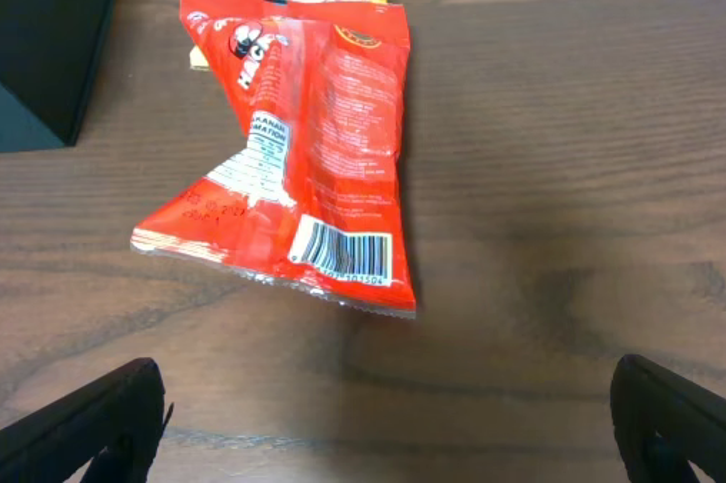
**Question:** What lateral correction lines the TCP up with the container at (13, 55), in inches? No need to be exact. Leave out the unit. Count right as positive.
**Answer:** -7

**Question:** In the wrist camera image, does the gripper need to move up or down to point straight at the red bag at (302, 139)?
**Answer:** up

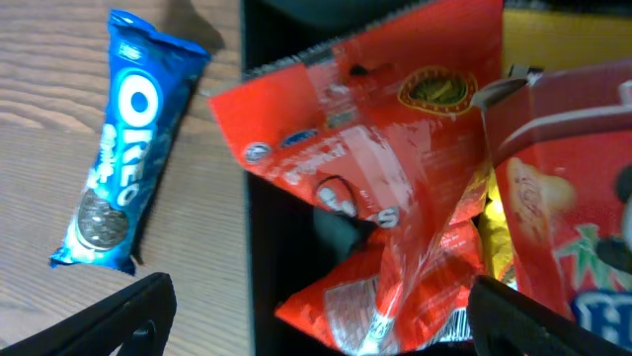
**Question:** What lateral correction lines the TCP up with the blue Oreo packet at (124, 138), in inches? No need to be exact. Leave out the unit. Use signs: + is right.
**Answer:** -5

**Question:** In the wrist camera image, does the gripper need to move up or down to point straight at the crumpled red packet at (384, 169)?
**Answer:** up

